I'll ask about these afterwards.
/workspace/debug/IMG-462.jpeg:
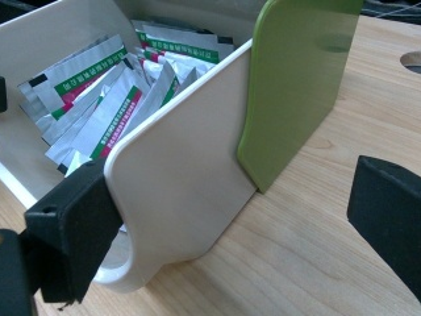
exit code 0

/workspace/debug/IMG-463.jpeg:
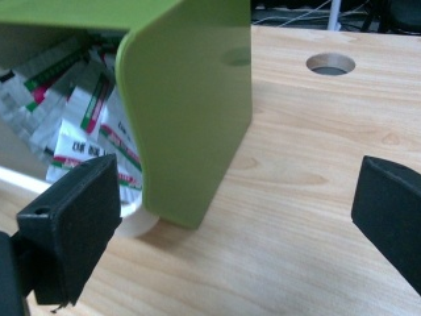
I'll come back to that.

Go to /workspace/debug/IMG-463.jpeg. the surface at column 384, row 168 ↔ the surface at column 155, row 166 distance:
8.4 centimeters
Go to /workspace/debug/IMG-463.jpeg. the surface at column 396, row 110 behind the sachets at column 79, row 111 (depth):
8.2 centimeters
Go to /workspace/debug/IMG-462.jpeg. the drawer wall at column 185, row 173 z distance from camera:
9.8 centimeters
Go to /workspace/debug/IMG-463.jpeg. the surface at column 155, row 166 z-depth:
12.3 centimeters
